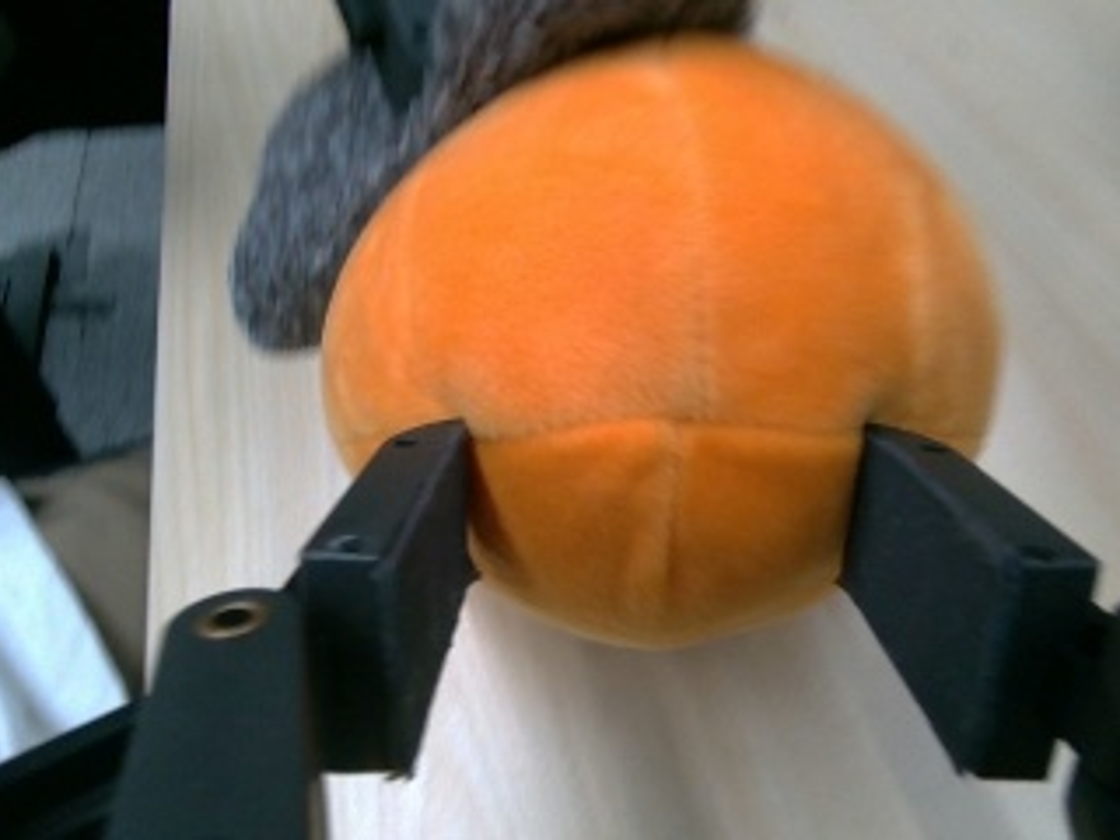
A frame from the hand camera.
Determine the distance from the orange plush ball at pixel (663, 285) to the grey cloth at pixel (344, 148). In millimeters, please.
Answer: 95
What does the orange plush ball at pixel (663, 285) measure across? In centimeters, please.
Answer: 7.5
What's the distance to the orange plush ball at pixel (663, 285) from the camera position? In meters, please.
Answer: 0.093
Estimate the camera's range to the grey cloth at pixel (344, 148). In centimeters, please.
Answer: 15.6
